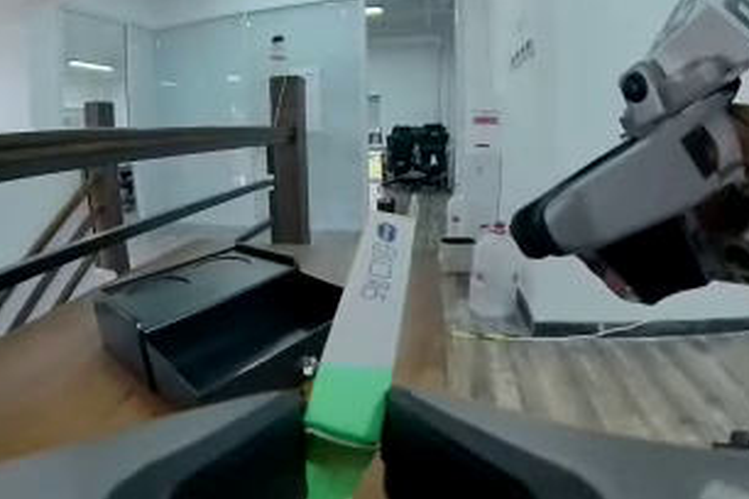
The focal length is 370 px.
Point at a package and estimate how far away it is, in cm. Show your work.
Pixel: (363, 343)
Endpoints: (325, 351), (394, 367)
Size in pixels = sqrt((394 - 325)^2 + (367 - 351)^2) = 71 px
Real size ≈ 2.1 cm
Depth = focal length * real size / size in pixels = 370 * 2.1 / 71 = 10.9 cm
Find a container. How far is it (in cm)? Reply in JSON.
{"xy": [209, 324], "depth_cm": 39.4}
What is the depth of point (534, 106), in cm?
178.7
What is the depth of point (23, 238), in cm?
174.1
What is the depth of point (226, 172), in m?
3.635
